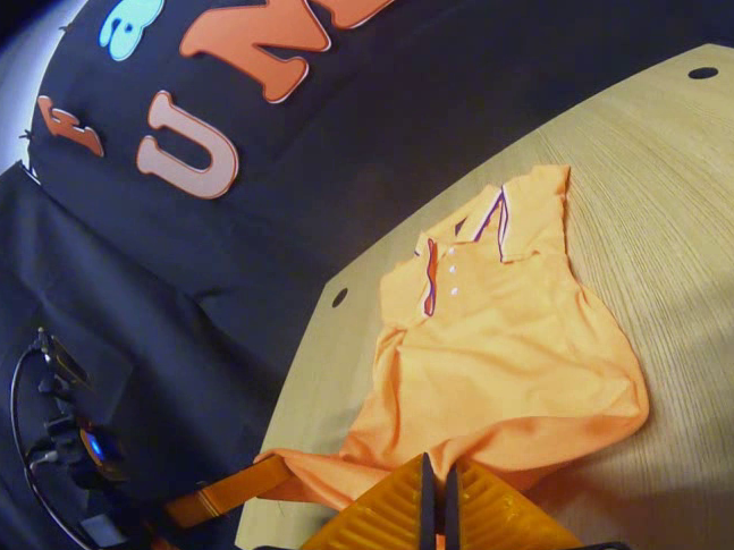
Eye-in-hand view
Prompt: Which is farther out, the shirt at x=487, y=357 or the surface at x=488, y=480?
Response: The shirt at x=487, y=357.

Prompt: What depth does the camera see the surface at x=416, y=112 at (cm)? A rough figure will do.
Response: Approximately 59cm.

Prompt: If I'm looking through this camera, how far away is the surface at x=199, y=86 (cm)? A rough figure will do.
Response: Approximately 57cm.

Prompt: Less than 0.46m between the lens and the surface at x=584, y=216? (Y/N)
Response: Y.

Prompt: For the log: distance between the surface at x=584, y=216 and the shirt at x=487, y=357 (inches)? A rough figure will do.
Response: Approximately 8in.

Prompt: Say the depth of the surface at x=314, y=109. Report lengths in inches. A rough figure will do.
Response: Approximately 24in.

